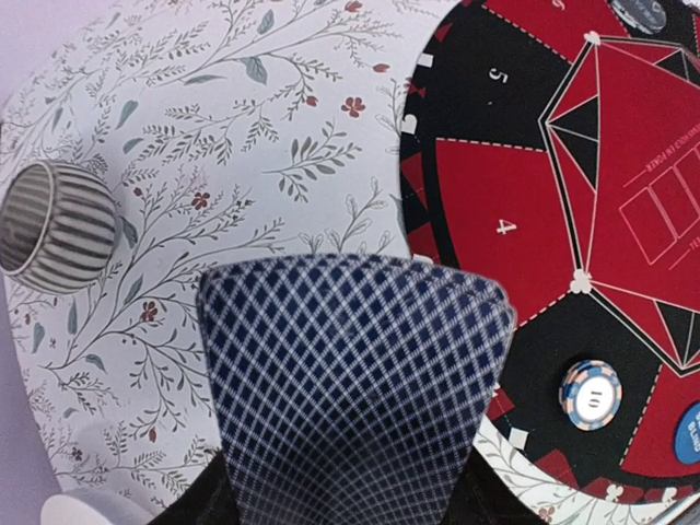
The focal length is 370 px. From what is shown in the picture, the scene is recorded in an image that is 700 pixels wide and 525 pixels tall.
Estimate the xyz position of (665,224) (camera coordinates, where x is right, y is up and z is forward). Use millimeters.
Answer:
(227, 23, 198)

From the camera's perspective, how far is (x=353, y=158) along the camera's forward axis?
0.241 metres

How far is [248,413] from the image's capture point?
60 mm

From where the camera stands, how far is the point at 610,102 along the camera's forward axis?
8.57 inches

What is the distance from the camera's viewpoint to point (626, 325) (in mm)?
194

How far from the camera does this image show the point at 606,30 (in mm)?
227

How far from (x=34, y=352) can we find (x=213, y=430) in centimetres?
21.1

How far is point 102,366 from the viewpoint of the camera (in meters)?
0.246

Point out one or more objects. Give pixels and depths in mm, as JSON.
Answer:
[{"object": "ribbed grey cup", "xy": [55, 226], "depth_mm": 188}]

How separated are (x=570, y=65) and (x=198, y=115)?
0.971 ft

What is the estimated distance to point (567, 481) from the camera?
0.183 m

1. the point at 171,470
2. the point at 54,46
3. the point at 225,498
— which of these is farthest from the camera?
the point at 54,46

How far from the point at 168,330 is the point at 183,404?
0.053 metres

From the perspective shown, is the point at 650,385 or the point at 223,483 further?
the point at 650,385

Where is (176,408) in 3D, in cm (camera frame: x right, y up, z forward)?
(-12.1, -10.7, 23.2)

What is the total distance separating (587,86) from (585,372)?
20.5 cm

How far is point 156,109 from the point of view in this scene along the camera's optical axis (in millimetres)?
276

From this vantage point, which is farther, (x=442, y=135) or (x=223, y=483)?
(x=442, y=135)
